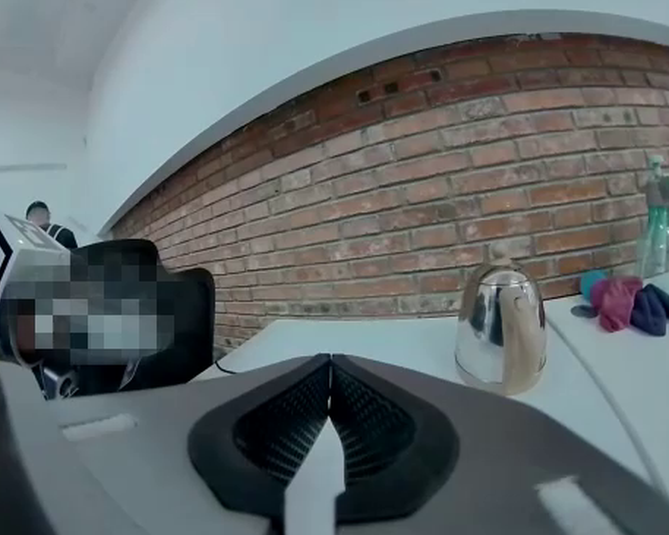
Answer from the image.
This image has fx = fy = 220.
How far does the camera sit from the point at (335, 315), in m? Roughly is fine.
That's 0.72m.
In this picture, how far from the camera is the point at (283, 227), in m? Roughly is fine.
I'd estimate 0.71m.
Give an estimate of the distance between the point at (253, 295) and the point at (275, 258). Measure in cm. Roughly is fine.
~20cm
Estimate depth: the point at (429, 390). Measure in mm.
I'd say 69mm.
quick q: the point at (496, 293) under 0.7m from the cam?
Yes.
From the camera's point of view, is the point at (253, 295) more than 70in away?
No.
